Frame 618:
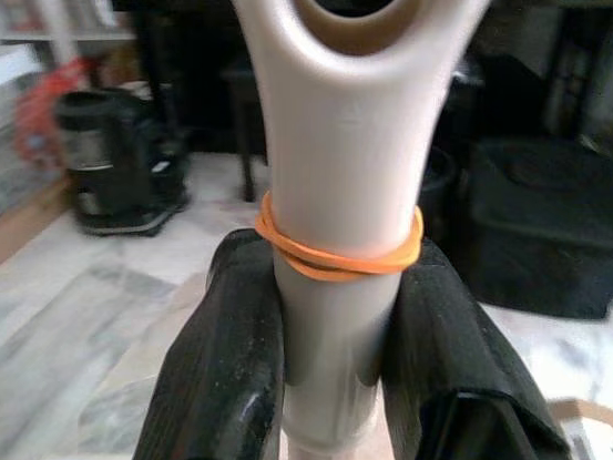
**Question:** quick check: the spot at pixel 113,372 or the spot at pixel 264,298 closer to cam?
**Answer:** The spot at pixel 264,298

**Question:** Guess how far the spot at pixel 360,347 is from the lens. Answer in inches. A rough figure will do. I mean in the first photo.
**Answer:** Approximately 3 in

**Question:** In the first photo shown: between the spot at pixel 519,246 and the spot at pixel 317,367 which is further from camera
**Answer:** The spot at pixel 519,246

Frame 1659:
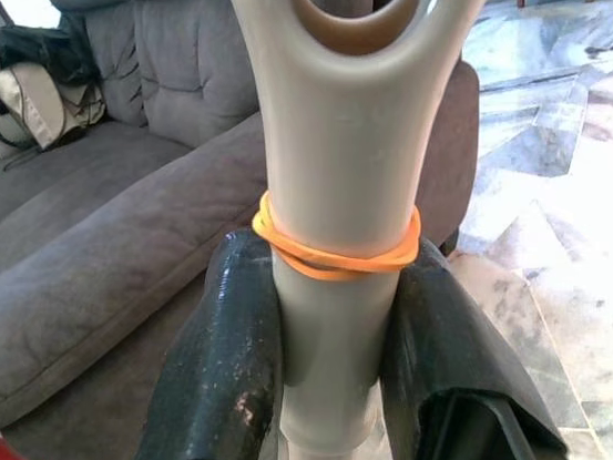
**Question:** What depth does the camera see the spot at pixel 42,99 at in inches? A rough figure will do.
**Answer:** Approximately 49 in

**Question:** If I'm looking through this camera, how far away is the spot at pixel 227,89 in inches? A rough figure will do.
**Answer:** Approximately 32 in

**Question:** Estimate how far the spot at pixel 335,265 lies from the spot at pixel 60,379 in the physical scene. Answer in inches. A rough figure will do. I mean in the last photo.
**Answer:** Approximately 21 in

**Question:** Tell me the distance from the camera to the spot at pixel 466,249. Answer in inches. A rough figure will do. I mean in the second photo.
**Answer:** Approximately 43 in

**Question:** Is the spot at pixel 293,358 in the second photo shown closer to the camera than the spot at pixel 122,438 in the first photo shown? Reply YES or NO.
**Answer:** YES

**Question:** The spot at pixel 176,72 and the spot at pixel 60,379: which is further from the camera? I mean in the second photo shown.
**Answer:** The spot at pixel 176,72

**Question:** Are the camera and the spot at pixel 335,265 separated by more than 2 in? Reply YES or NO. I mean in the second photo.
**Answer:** YES

